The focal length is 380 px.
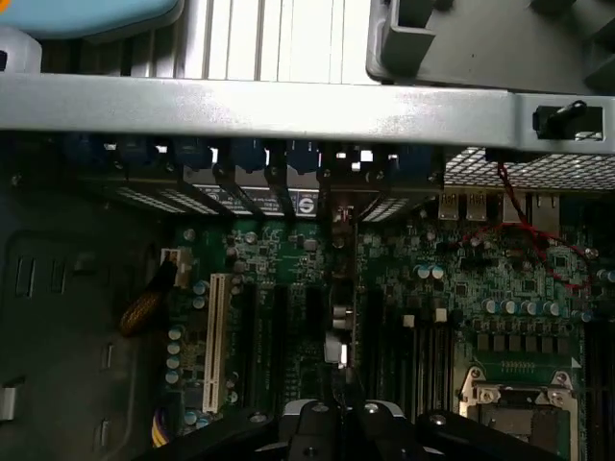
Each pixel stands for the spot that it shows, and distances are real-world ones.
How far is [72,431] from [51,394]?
0.027 meters

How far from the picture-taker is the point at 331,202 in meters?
0.176

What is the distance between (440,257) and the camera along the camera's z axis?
0.253m

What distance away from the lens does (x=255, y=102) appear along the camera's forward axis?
0.348ft

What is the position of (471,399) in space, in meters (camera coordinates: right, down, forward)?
(0.107, 0.106, 0.243)

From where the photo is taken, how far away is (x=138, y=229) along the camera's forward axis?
0.220 m

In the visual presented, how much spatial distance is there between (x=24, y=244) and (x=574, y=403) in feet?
1.028

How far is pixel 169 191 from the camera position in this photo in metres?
0.167

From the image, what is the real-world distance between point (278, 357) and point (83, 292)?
126mm

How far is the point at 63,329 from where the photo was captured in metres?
0.158

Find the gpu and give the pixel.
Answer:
(335, 318)

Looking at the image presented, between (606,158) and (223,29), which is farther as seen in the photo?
(223,29)

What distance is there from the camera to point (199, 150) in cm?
13.4

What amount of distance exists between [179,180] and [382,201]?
0.086 metres

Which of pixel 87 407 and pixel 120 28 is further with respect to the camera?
pixel 120 28

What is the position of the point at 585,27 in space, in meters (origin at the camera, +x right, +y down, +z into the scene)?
(0.208, -0.155, 0.279)

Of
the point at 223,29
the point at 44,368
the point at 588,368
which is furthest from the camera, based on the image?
the point at 223,29

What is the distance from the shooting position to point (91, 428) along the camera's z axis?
0.181 metres
